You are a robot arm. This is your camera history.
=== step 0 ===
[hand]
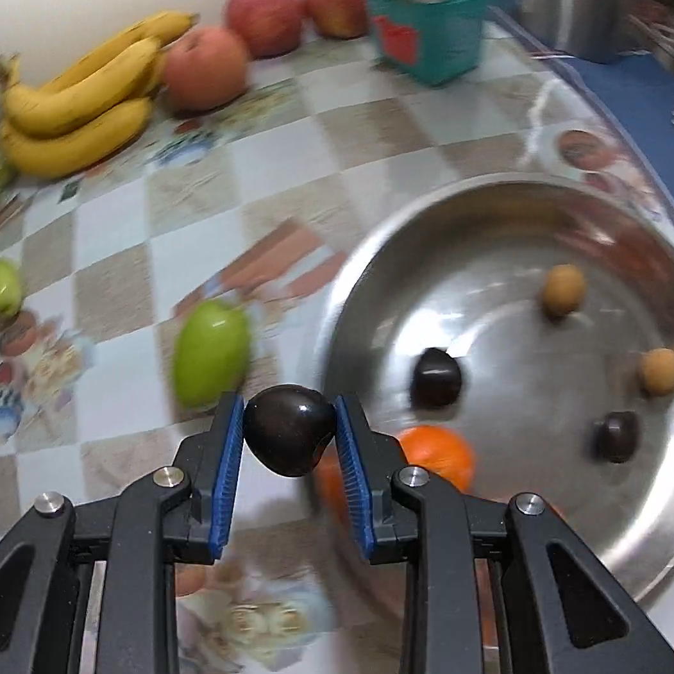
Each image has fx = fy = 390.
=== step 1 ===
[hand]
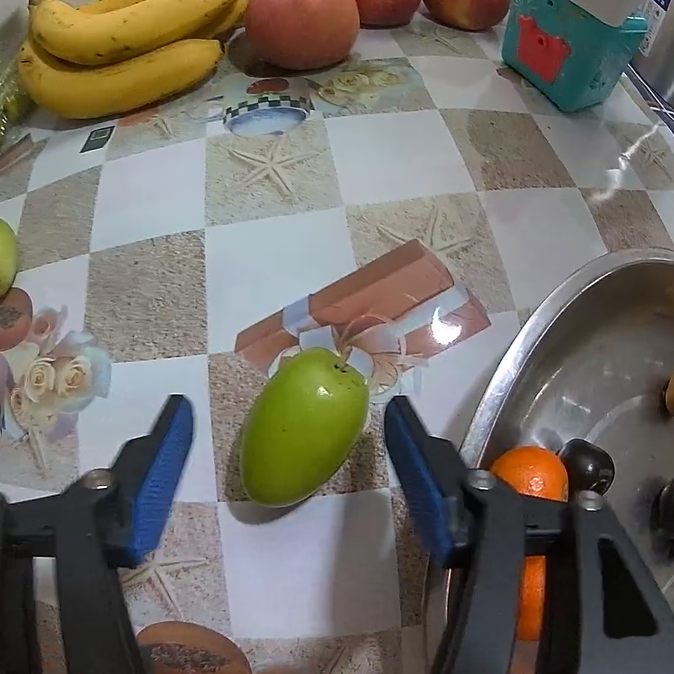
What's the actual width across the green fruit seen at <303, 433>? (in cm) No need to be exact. 4 cm
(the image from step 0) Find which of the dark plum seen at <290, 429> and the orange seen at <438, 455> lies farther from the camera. the orange
